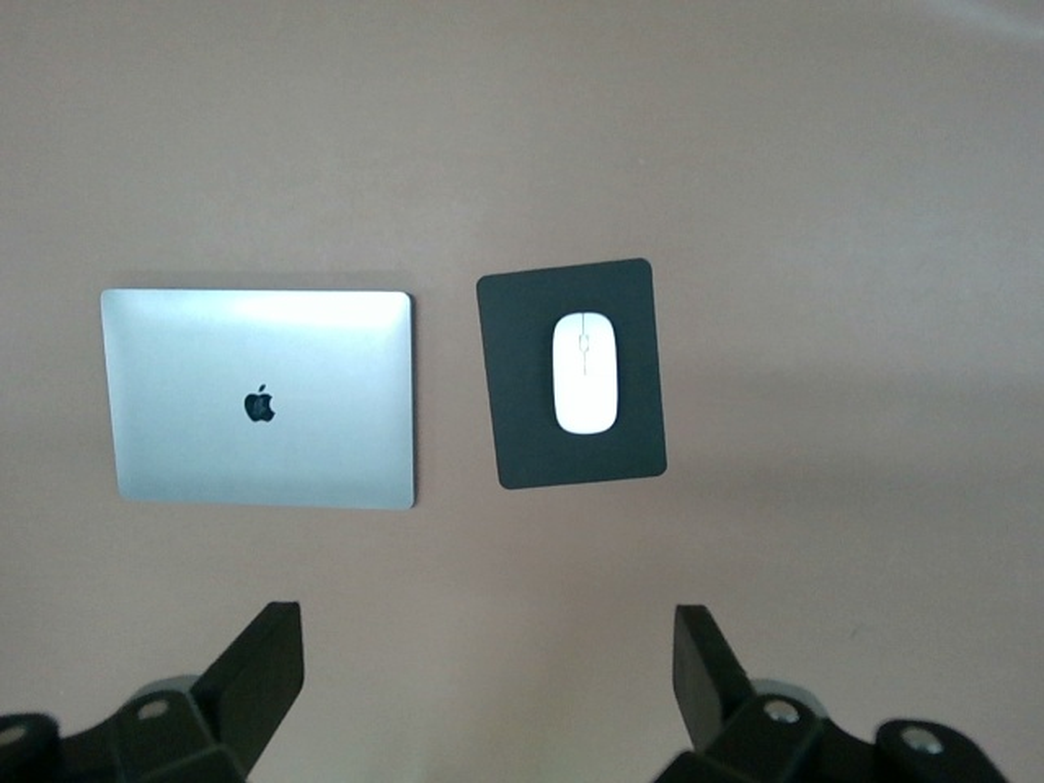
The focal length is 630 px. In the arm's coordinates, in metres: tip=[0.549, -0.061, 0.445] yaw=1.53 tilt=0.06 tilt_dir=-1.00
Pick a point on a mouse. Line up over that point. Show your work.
Mouse: pixel (586, 372)
Spot straight below the gripper: (538, 406)
Error right in the picture ≈ 0.046 m
Error up in the picture ≈ 0.035 m
Picture right, in the arm's axes = (cos(yaw), sin(yaw)) = (cos(1.53), sin(1.53)) = (0.041, 0.999)
Picture up, in the arm's axes = (-sin(yaw), cos(yaw)) = (-0.999, 0.041)
Move = error right · picture right + error up · picture up = 0.046 · (0.041, 0.999) + 0.035 · (-0.999, 0.041) = (-0.033, 0.047) m
Target = tip + move = (0.549, -0.061) + (-0.033, 0.047) = (0.516, -0.014) m
Length of the move = √((-0.033)² + 0.047²) = 0.057 m
Lined up before the move (within 0.02 m)? 0.057 ≥ 0.02, so no
